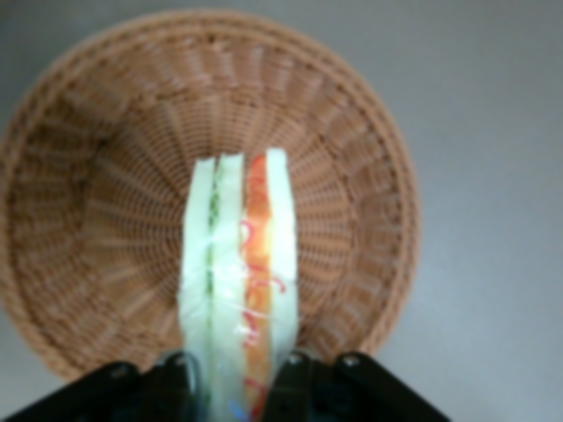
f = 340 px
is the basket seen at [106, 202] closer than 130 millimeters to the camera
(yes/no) No.
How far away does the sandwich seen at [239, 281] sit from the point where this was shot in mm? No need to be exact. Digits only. 110
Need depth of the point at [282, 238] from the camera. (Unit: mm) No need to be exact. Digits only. 117
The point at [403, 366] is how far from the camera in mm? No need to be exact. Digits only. 310
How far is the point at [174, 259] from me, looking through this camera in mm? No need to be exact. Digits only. 274
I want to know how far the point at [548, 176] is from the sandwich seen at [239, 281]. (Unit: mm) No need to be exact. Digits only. 311
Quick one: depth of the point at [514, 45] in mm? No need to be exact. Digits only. 279
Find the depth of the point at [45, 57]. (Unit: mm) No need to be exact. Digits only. 262
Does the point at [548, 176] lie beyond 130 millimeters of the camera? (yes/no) Yes.
